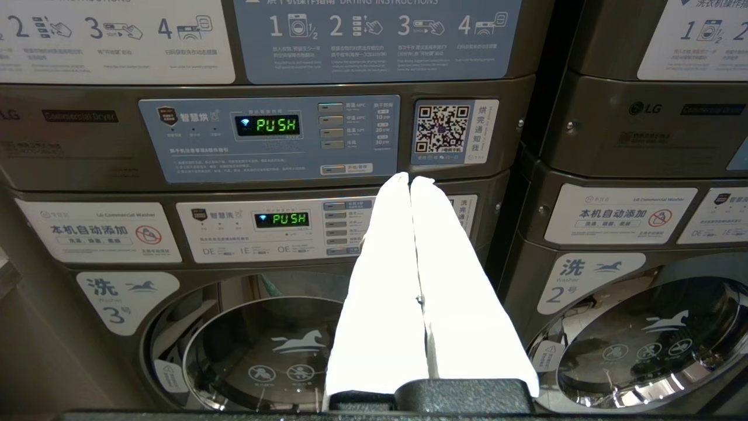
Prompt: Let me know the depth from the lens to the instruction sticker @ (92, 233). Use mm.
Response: I'd say 523 mm.

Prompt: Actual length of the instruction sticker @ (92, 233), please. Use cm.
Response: Roughly 19.6 cm at its longest.

